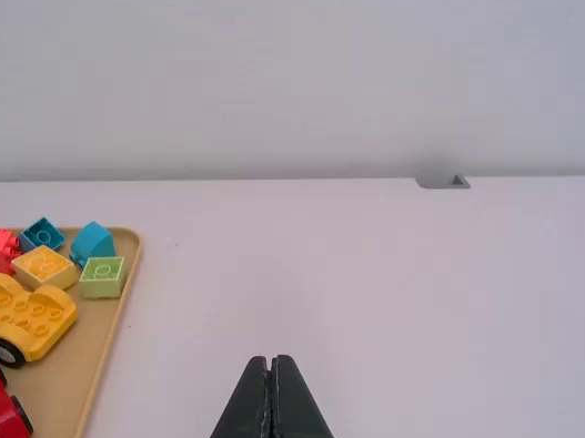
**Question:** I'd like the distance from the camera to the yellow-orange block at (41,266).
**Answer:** Roughly 37.7 cm from the viewpoint.

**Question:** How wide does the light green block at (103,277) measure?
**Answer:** I'd put it at 3.8 cm.

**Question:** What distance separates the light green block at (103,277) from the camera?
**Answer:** That's 37.2 cm.

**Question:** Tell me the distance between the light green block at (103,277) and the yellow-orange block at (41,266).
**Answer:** Around 5.8 cm.

